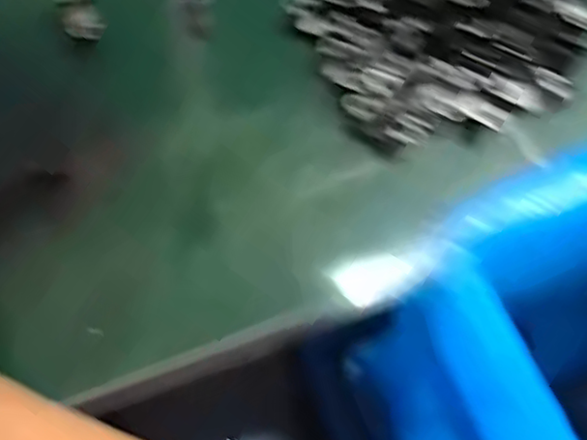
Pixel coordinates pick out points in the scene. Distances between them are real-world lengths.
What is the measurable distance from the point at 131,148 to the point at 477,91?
559mm

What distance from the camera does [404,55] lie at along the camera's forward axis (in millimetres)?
427

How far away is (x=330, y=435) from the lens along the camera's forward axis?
1.829 feet

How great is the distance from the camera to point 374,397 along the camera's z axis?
44.7cm

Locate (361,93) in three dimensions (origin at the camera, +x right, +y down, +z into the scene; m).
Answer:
(0.039, -0.080, 0.412)

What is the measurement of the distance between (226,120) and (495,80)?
54.4 cm

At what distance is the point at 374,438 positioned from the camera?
0.470 meters

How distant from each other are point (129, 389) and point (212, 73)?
60.9cm

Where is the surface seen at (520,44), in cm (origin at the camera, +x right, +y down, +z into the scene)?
(14.2, -11.3, 44.1)

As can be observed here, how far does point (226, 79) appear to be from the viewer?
2.891 feet

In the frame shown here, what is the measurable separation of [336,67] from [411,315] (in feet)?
0.590

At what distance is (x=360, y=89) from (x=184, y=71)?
0.485 meters

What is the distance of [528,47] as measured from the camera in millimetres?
441

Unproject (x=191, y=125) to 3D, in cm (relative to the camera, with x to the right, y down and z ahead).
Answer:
(-15.0, -13.6, 89.5)

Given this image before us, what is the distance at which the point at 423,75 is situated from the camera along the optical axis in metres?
0.417

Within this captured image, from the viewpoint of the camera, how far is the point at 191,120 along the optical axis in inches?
35.07

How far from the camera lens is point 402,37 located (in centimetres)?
42.7
